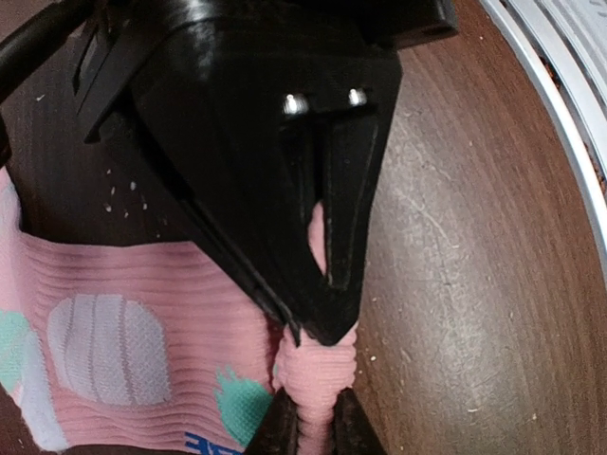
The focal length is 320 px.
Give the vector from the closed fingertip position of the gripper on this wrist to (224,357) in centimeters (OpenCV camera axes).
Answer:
(-3.0, -1.3, 0.4)

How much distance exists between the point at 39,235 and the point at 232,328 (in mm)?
110

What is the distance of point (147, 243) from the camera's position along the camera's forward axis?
0.367ft

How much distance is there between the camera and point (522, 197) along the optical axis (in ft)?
0.360

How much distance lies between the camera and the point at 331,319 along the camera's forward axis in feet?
0.264

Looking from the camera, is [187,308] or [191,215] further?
[187,308]

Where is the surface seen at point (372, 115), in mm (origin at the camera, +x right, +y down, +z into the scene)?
(15, -29, 73)

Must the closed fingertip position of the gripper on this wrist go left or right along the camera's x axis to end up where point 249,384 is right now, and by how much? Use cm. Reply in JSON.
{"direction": "left", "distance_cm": 2.1}

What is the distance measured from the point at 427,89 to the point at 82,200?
156 millimetres

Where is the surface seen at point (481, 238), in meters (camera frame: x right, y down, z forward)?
(0.064, 0.001, 0.108)

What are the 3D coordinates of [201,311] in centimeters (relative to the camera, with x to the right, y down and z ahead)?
(-3.7, 2.5, 10.0)

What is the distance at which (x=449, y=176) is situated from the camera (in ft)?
0.366

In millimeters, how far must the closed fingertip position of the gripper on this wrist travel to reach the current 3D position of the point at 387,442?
37

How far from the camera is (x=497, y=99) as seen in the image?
11.5 centimetres

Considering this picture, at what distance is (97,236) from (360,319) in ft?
0.363

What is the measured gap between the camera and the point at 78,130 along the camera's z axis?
0.120m

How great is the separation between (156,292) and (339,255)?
0.218ft

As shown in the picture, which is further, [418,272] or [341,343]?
[418,272]

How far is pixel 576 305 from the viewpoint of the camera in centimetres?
10.3

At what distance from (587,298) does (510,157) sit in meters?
0.073

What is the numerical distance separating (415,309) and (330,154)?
64 millimetres

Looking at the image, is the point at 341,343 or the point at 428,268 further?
the point at 428,268

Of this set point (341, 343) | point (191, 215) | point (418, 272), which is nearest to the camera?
point (191, 215)

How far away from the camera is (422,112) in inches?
4.54

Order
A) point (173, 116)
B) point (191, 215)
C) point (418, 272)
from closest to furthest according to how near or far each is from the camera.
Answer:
point (173, 116) < point (191, 215) < point (418, 272)

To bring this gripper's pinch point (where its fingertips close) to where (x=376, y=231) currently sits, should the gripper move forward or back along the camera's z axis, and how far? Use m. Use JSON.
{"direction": "forward", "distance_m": 0.017}

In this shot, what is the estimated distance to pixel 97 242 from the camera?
0.113 meters
